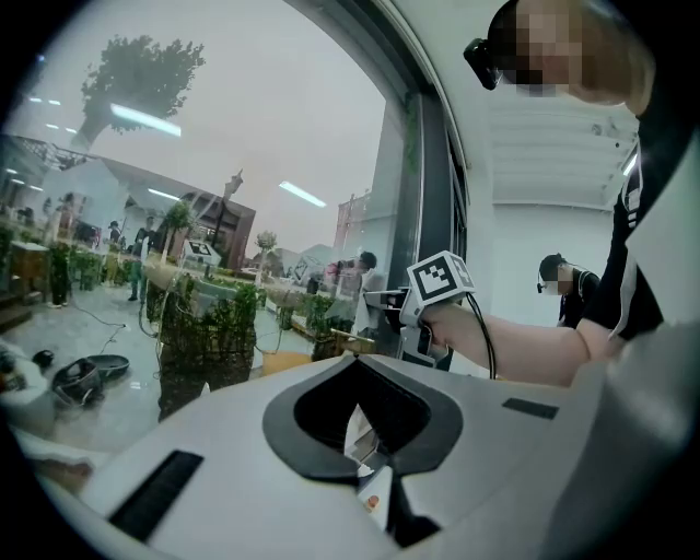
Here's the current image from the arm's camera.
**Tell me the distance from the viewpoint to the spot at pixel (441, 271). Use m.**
Along the camera's viewing axis, the spot at pixel (441, 271) is 0.219 meters out.

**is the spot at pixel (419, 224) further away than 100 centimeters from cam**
no

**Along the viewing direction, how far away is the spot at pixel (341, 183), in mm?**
Measured from the camera, the spot at pixel (341, 183) is 530 millimeters away.

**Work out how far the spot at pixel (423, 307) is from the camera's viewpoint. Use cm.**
From where the picture was taken, the spot at pixel (423, 307) is about 22.5 centimeters away.

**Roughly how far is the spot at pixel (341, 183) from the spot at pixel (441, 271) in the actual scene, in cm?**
A string stretched from the spot at pixel (341, 183) to the spot at pixel (441, 271) would measure 47.5 centimeters.

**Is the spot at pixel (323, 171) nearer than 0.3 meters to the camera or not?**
no

